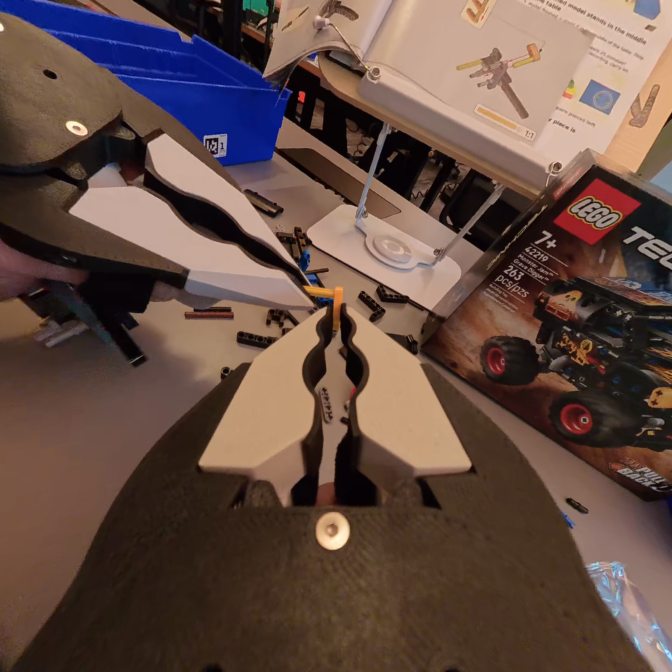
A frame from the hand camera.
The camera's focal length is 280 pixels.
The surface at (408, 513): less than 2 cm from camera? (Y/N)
N
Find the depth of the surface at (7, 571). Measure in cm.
12.8 cm
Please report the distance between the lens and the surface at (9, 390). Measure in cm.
17.1 cm
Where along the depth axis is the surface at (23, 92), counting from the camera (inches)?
3.8 in
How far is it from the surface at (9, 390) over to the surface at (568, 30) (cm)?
53.7 cm
